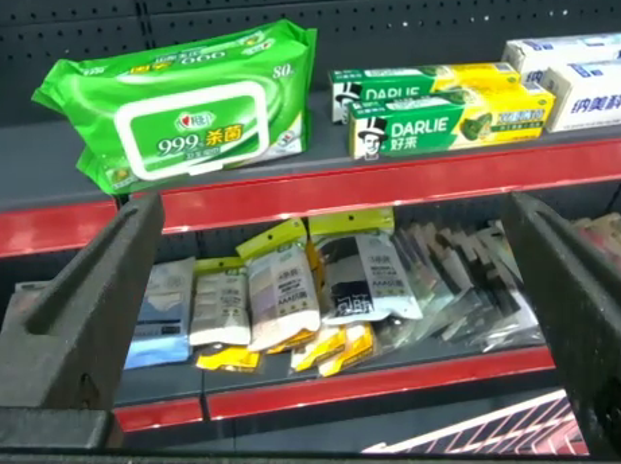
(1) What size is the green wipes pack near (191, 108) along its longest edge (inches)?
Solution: 7.4 in.
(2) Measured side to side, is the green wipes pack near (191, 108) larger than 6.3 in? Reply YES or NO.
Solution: NO.
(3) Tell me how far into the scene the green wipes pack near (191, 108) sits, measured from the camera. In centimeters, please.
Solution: 34.4 cm.
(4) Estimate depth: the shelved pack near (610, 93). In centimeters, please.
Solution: 42.0 cm.
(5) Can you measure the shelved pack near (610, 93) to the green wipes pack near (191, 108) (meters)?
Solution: 0.391 m.
